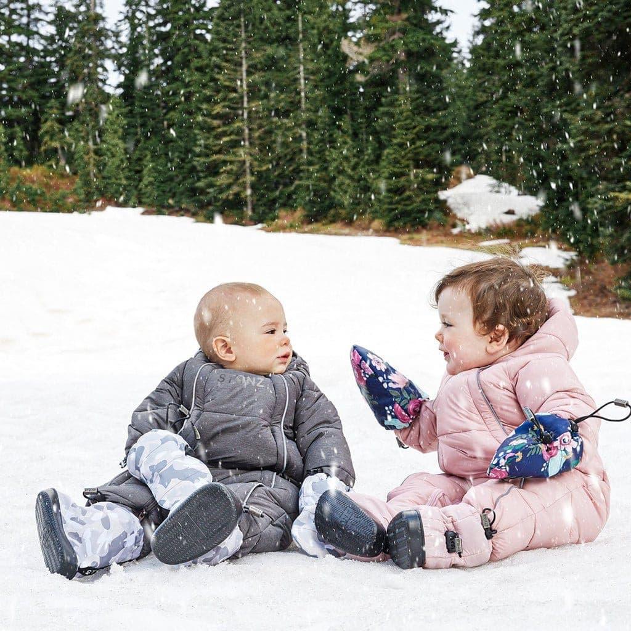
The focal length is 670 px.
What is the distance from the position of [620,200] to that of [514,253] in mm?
8693

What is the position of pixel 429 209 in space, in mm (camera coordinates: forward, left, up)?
(19000, -3225, 2999)

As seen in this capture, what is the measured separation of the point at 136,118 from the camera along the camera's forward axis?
3075cm

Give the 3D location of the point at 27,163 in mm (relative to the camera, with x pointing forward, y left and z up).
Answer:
(31734, 13577, 7159)

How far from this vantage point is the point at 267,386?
8.96 ft

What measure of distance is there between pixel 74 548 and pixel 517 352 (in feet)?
5.55

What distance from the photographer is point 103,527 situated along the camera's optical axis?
2.18 m

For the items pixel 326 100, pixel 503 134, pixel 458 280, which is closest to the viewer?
pixel 458 280

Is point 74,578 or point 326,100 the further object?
point 326,100

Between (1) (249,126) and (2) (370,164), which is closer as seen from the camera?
(2) (370,164)

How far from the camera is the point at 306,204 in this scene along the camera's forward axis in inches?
888

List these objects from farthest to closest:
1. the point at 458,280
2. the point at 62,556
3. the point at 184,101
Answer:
the point at 184,101 → the point at 458,280 → the point at 62,556

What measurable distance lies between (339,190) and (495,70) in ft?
22.9

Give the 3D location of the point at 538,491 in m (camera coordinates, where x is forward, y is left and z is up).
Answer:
(2.24, -0.74, -0.59)

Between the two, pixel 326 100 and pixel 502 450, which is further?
pixel 326 100

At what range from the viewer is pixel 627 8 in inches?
432

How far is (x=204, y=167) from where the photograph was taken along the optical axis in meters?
26.0

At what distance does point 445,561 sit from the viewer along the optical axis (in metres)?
2.11

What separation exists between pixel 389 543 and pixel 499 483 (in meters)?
0.45

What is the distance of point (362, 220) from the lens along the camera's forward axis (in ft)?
69.7

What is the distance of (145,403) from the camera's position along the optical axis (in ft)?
8.97

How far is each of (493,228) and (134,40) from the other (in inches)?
866

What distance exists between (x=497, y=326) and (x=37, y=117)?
3546 cm
